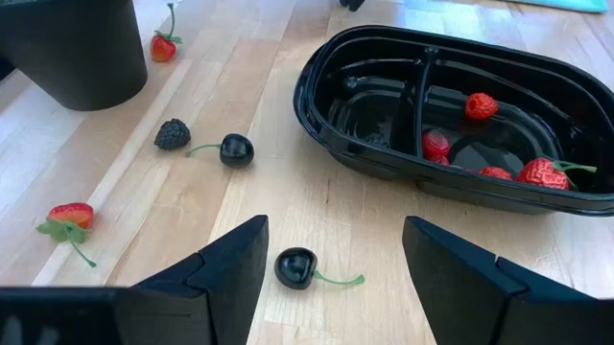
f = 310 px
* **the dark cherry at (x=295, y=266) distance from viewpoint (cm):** 18
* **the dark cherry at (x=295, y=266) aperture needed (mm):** 24
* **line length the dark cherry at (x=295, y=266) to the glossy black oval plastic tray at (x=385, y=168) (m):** 0.08
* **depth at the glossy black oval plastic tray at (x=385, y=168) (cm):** 20
